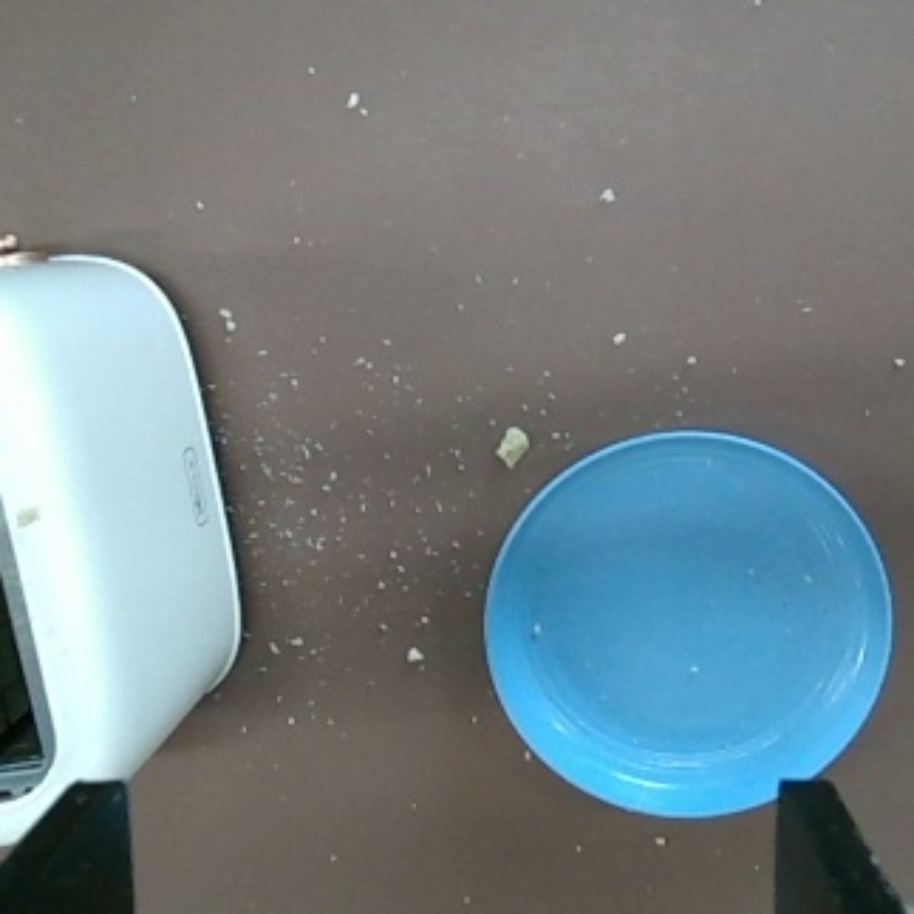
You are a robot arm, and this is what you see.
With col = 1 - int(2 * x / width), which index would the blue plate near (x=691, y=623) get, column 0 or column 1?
Column 0
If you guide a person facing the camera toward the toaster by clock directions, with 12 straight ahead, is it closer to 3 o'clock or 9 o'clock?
3 o'clock
